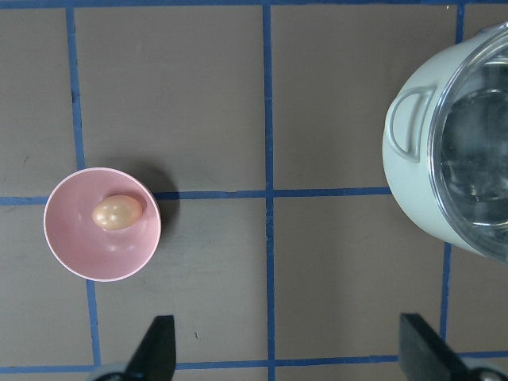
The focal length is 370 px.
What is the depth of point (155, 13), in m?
0.448
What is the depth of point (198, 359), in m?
0.508
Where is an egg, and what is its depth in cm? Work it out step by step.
Location: (117, 212)
Edge pixels: (92, 212), (141, 212)
Size in pixels = 141 - 92 = 49 px
Actual size: about 5.8 cm
Depth = focal length * actual size / size in pixels = 370 * 5.8 / 49 = 43.8 cm
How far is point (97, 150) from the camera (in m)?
0.469
